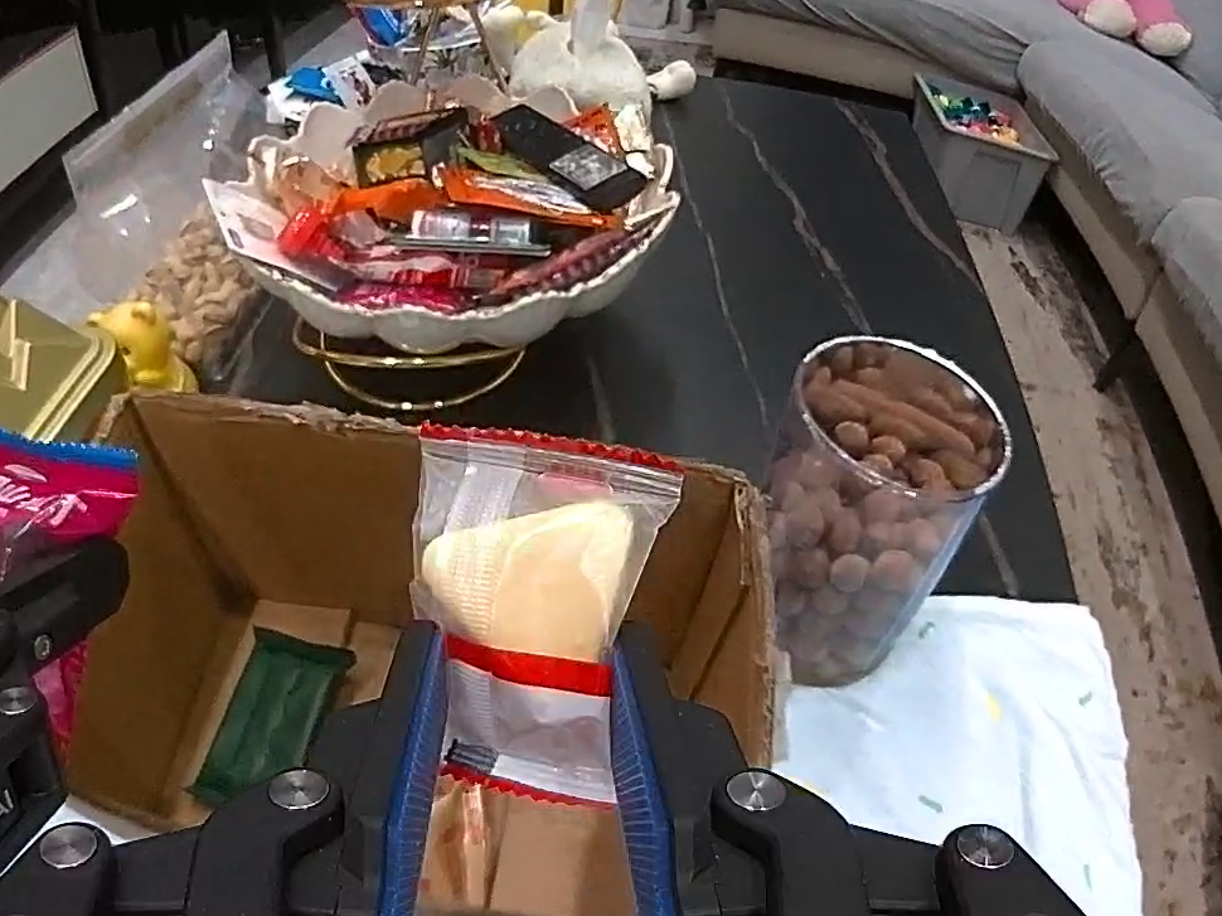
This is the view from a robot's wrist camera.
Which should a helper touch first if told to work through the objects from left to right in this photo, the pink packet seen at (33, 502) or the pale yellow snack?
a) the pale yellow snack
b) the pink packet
b
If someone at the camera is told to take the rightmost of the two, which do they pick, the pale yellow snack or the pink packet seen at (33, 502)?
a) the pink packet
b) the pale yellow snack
b
